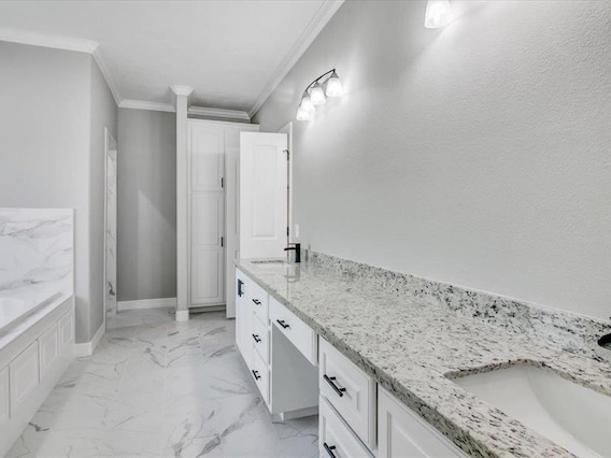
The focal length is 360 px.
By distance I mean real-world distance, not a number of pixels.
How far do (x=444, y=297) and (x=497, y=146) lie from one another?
0.60m

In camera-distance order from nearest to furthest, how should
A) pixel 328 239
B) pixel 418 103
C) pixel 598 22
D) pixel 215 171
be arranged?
pixel 598 22 → pixel 418 103 → pixel 328 239 → pixel 215 171

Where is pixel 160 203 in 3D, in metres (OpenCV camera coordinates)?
(-1.98, -0.34, 4.84)

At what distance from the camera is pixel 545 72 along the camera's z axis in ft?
3.49

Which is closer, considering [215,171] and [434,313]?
[434,313]

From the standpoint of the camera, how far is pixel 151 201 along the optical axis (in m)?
4.80

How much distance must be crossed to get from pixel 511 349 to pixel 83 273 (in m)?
3.33

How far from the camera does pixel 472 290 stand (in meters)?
1.32

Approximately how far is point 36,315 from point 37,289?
2.22ft

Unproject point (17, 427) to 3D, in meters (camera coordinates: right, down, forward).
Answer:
(-1.59, 1.09, 1.95)

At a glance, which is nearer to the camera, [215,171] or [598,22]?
[598,22]

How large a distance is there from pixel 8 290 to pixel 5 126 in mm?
1360

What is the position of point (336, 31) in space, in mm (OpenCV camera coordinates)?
(209, -1353, 2444)

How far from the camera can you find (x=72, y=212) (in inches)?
121

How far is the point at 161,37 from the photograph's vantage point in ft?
9.77

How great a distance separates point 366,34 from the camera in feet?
6.71

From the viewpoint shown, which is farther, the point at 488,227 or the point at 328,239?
the point at 328,239

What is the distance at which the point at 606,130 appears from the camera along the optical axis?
0.91 meters

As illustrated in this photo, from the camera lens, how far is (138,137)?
15.4ft

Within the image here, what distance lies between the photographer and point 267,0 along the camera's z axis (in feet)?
8.11

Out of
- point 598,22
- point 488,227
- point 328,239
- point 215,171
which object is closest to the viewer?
point 598,22

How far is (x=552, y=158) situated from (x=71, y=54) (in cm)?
369

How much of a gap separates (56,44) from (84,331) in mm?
2501
